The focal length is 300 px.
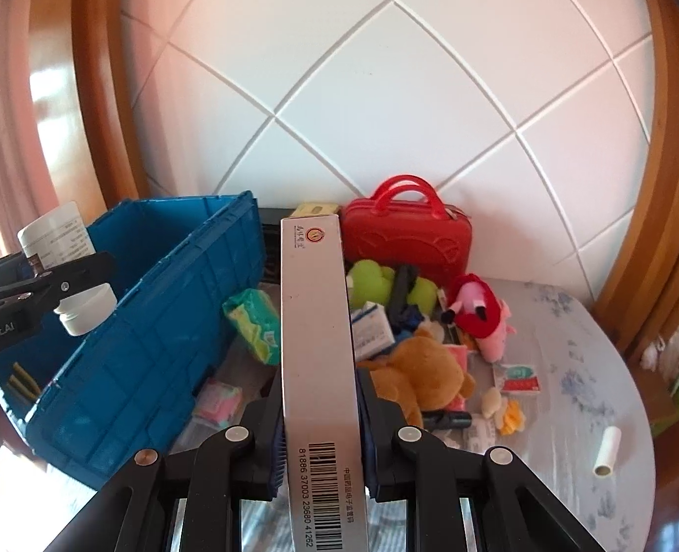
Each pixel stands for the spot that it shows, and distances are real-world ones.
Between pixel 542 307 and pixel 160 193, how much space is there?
1.202 m

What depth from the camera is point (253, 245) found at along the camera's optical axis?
0.601 metres

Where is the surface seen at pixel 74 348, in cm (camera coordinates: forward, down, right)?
(48.9, 15.5, -60.2)

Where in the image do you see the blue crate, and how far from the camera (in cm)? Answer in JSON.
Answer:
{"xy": [147, 315], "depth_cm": 33.3}

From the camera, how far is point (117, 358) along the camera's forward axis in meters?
0.280

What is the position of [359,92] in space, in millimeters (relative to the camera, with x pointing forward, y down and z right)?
(617, -423, 53)

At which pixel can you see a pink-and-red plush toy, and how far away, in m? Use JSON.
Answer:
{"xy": [480, 312], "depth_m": 0.498}

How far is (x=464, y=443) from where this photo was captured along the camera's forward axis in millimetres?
443

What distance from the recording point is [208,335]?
46.6cm

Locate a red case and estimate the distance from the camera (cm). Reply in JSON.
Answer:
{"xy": [409, 241], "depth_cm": 62.6}

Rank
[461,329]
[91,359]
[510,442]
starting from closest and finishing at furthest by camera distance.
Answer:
1. [91,359]
2. [510,442]
3. [461,329]

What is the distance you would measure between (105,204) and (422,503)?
1027 mm

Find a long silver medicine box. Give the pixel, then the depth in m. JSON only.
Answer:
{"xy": [317, 354], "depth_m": 0.094}

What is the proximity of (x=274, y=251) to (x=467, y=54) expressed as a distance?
688 millimetres

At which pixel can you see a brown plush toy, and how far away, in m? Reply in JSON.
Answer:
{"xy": [421, 374], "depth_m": 0.408}

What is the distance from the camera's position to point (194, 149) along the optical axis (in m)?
0.736

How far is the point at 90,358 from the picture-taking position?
9.77 inches

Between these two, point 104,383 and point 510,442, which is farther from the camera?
point 510,442

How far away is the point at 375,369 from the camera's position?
0.441 m

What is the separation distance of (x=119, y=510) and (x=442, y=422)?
0.478 m

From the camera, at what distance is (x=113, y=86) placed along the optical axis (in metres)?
0.548

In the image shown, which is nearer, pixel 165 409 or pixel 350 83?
pixel 165 409
